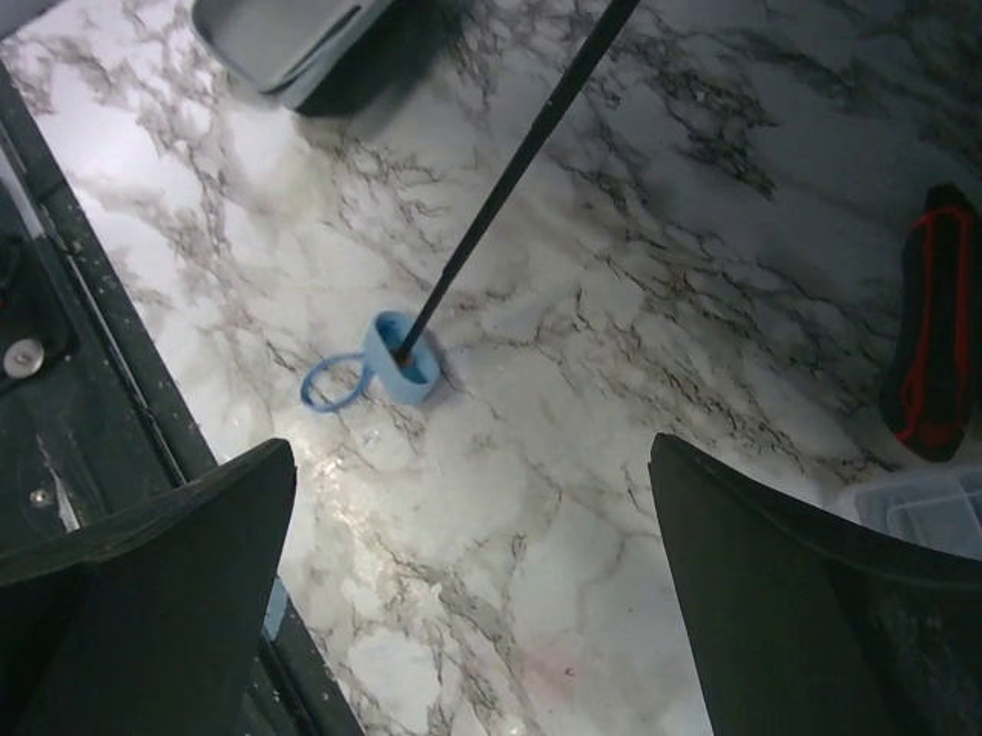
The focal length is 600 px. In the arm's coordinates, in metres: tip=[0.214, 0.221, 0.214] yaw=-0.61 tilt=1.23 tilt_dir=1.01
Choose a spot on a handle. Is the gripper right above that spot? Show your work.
Handle: at (312, 385)
Spot straight below the gripper: (535, 531)
Offset right in the picture ≈ -0.139 m
Offset up in the picture ≈ 0.092 m
Picture right, in the arm's axes = (cos(yaw), sin(yaw)) = (cos(-0.61), sin(-0.61)) = (0.820, -0.573)
Picture up, in the arm's axes = (-sin(yaw), cos(yaw)) = (0.573, 0.820)
Move = offset right * picture right + offset up * picture up = -0.139 * (0.820, -0.573) + 0.092 * (0.573, 0.820) = (-0.061, 0.155) m
Target = tip + move = (0.214, 0.221) + (-0.061, 0.155) = (0.153, 0.376) m
Distance to move = sqrt((-0.061)^2 + 0.155^2) = 0.167 m
Lined up (within 0.02 m)? 0.167 >= 0.02, so no
